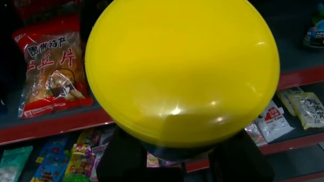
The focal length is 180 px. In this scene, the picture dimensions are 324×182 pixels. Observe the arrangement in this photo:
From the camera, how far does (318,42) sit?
42.7cm

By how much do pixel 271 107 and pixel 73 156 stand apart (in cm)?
88.9

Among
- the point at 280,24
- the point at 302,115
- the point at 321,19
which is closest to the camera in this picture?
the point at 321,19

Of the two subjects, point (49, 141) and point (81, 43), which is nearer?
point (81, 43)

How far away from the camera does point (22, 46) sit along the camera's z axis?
45.6 centimetres

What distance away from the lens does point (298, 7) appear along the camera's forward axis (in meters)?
0.61

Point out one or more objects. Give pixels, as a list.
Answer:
- yellow-lidded can (183,63)

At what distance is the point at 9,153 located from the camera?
0.81m

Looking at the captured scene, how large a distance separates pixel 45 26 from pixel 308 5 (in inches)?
33.17

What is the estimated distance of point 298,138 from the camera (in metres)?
0.73

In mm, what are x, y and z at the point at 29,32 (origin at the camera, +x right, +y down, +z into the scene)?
(-352, -156, 466)

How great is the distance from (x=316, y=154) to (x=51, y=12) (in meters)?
1.47

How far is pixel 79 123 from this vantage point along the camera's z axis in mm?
407

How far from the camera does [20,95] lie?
501 mm

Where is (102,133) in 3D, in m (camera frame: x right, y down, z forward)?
(-0.281, 0.203, 0.836)

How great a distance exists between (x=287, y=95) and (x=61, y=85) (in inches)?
36.55

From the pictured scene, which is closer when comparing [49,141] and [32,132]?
[32,132]

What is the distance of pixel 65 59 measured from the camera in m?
0.43
